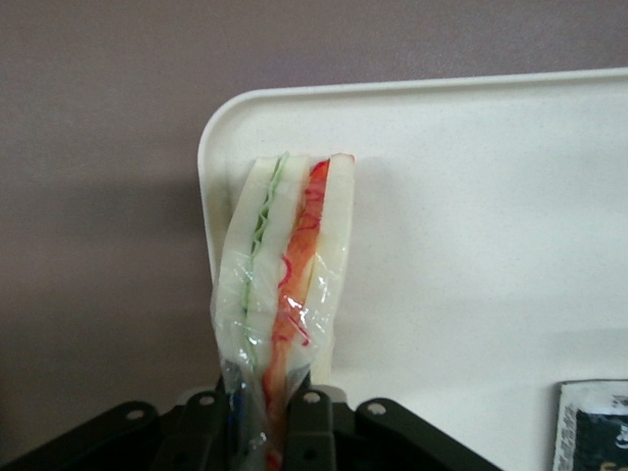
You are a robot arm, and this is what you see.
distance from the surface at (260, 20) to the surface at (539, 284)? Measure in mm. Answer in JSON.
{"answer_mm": 196}

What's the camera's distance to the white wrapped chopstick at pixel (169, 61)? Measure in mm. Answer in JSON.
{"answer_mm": null}

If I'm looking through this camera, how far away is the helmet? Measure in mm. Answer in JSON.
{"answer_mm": null}

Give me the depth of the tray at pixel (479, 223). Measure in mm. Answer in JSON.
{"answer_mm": 204}

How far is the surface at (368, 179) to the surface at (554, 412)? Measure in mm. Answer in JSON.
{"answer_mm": 173}

